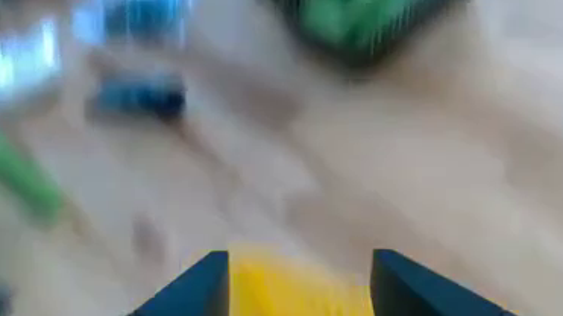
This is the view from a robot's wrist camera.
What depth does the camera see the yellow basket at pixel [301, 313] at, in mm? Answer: 247
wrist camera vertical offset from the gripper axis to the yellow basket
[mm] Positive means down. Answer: 93
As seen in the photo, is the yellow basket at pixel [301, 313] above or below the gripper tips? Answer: below
